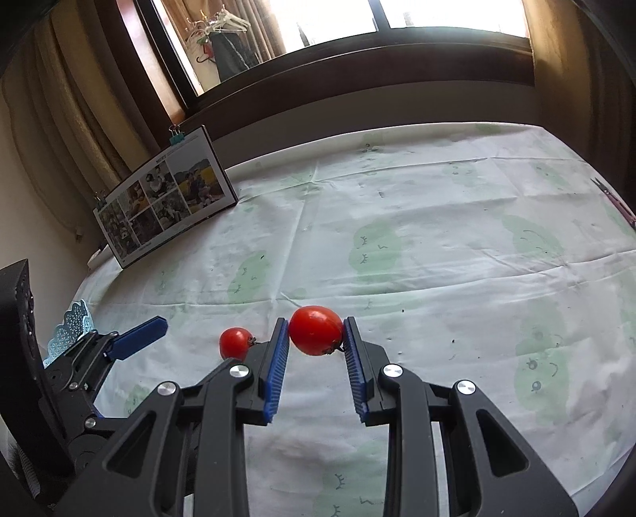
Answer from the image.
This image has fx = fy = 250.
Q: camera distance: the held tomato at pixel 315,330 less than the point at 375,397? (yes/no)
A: No
